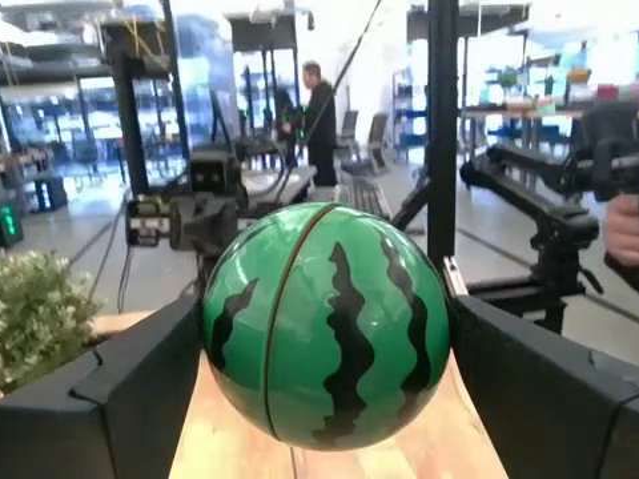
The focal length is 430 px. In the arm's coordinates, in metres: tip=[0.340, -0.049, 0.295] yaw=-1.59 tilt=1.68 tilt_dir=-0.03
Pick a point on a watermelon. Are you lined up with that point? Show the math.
Watermelon: at (326, 323)
Where the gripper would land if lowered straight down: (332, 318)
Offset right in the image ≈ -0.003 m
Offset up in the image ≈ -0.022 m
Image right, in the arm's axes = (cos(yaw), sin(yaw)) = (cos(-1.59), sin(-1.59)) = (-0.019, -1.000)
Image up, in the arm's axes = (-sin(yaw), cos(yaw)) = (1.000, -0.019)
Move = offset right · image right + offset up · image up = -0.003 · (-0.019, -1.000) + (-0.022) · (1.000, -0.019) = (-0.022, 0.003) m
Goal = tip + move = (0.340, -0.049) + (-0.022, 0.003) = (0.318, -0.046) m
Distance to move = √((-0.022)² + 0.003²) = 0.022 m
Lined up (within 0.02 m)? 0.022 ≥ 0.02, so no
